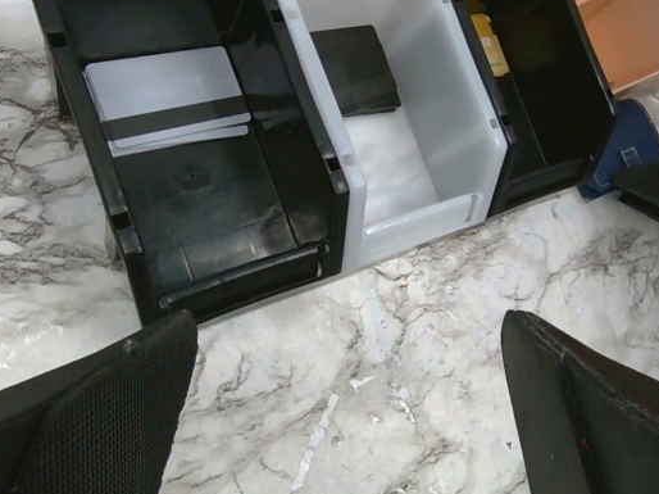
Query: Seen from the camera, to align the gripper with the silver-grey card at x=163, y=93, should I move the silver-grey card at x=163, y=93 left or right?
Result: Right.
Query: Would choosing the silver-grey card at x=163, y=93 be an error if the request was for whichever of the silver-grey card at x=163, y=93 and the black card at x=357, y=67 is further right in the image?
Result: Yes.
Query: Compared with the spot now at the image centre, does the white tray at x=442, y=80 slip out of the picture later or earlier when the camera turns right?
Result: Later.
